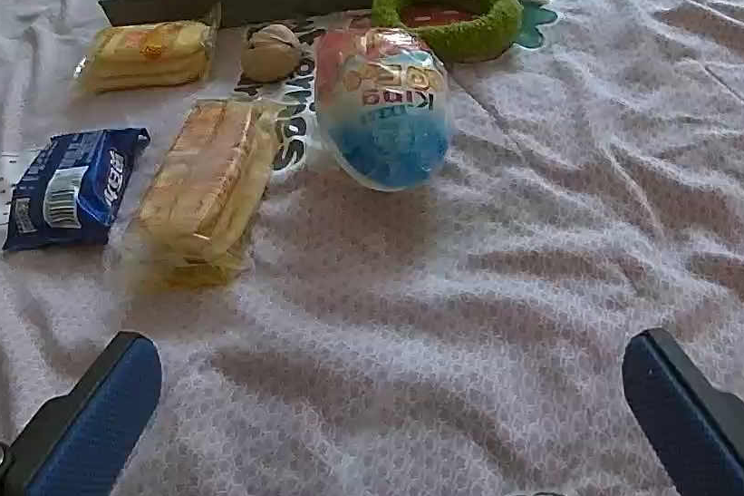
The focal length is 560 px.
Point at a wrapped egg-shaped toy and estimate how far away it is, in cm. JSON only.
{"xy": [388, 108], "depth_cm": 19.5}
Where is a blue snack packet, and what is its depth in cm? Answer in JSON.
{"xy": [80, 187], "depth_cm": 23.3}
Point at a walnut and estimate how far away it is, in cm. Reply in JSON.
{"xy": [272, 53], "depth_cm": 28.8}
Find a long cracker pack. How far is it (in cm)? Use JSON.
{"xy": [208, 187], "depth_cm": 20.2}
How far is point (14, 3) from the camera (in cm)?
44.6
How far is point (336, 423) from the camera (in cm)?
15.8
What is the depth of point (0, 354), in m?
0.188
